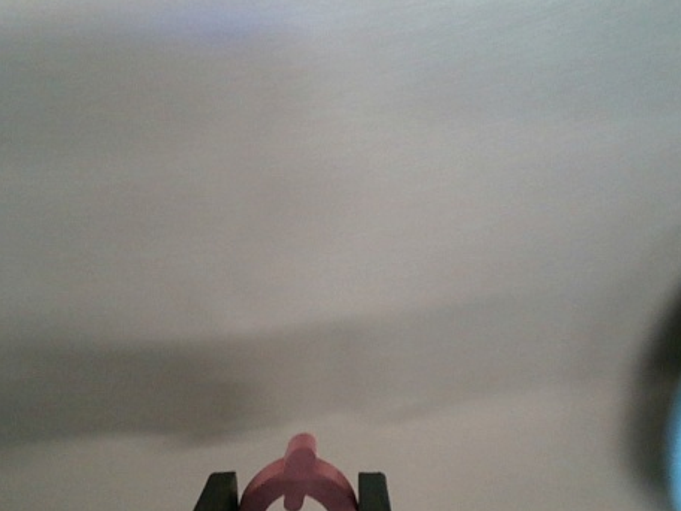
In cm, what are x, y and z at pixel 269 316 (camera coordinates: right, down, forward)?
(-2.5, 2.1, 20.2)

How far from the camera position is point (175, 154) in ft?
0.587

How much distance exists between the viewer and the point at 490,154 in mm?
195

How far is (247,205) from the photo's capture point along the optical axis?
18.7 centimetres

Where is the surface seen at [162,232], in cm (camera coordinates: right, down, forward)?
(-5.7, -0.7, 18.6)

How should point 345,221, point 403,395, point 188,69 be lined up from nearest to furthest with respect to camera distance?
point 188,69, point 345,221, point 403,395

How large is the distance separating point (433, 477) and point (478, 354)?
6.0 centimetres

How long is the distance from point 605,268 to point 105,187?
0.584 feet

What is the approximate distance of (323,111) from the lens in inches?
7.16

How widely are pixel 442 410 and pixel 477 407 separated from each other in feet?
0.047

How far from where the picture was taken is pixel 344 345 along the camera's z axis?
0.690 ft

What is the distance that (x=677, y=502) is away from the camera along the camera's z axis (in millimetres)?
269

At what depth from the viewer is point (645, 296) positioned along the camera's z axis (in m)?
0.224

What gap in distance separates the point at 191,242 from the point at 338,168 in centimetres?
5.3

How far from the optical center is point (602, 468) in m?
0.252

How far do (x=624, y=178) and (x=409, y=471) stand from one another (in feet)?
0.460

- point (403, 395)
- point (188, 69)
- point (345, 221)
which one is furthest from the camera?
point (403, 395)

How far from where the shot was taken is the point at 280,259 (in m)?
0.195

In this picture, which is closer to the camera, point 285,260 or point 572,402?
point 285,260

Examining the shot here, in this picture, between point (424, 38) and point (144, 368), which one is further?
point (144, 368)

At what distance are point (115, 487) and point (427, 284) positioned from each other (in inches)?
5.58

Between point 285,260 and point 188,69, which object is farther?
point 285,260

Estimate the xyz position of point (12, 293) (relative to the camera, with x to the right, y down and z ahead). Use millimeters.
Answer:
(-106, 12, 184)
